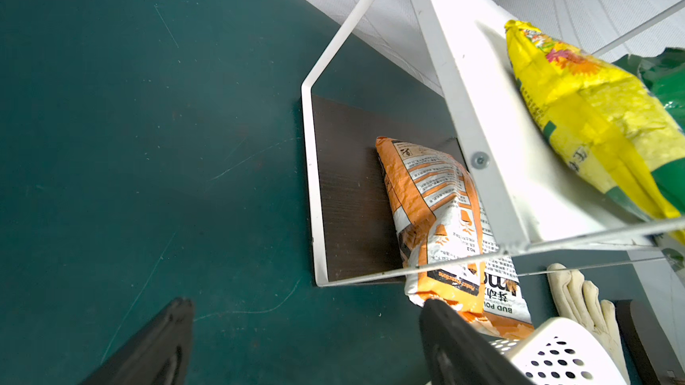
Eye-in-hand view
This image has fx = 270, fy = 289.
Which side of the image would the yellow bag near (592, 113) move toward on its way to the orange bag near (434, 213), the left or the right?
Answer: left
With respect to the camera, is the orange bag near (434, 213) moved farther or closer when it's brought to the yellow bag near (592, 113)?
Answer: closer
If the orange bag near (434, 213) were slid to the yellow bag near (592, 113), which way would it move in the image, down or up?
Answer: up
